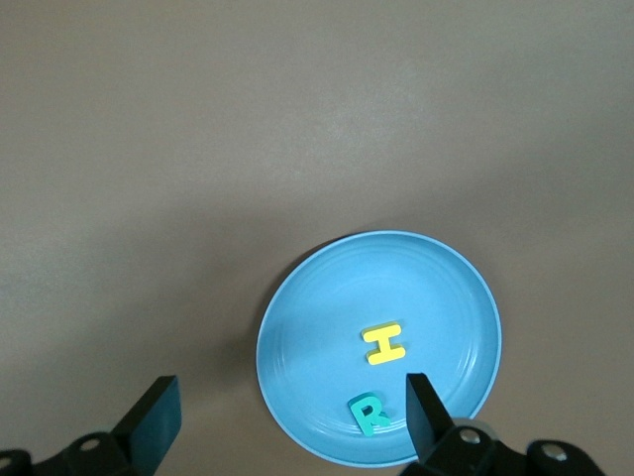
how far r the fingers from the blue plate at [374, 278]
Close to 161 mm.

